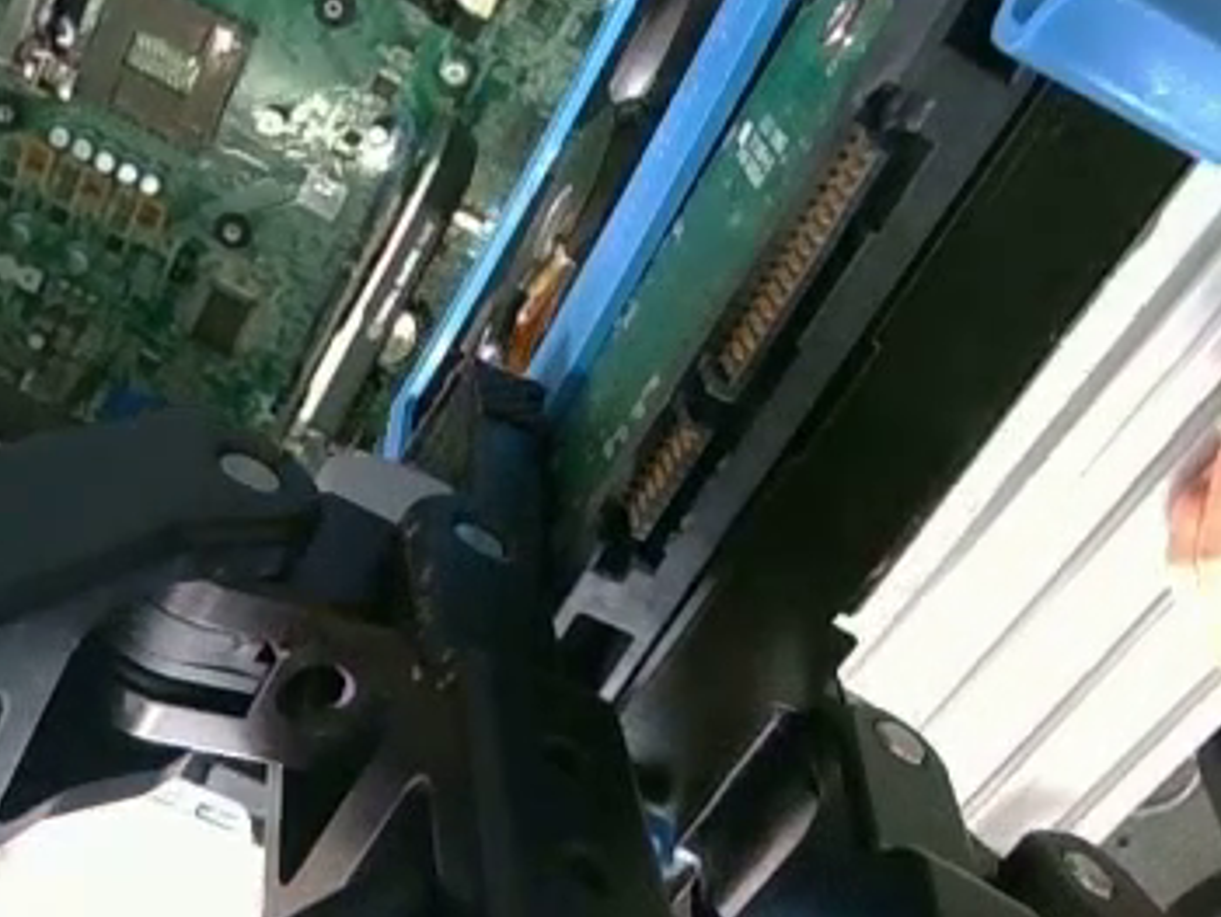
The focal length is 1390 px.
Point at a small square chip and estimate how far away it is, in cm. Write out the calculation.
Location: (169, 57)
Endpoints: (98, 29), (229, 94)
Span in pixels = √((229 − 98)² + (94 − 29)²) = 146 px
Actual span ≈ 4.1 cm
Depth = focal length × actual span ÷ span in pixels = 1390 × 4.1 ÷ 146 = 39.0 cm
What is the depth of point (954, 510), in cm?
49.6
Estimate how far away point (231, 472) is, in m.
0.109
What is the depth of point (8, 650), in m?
0.088
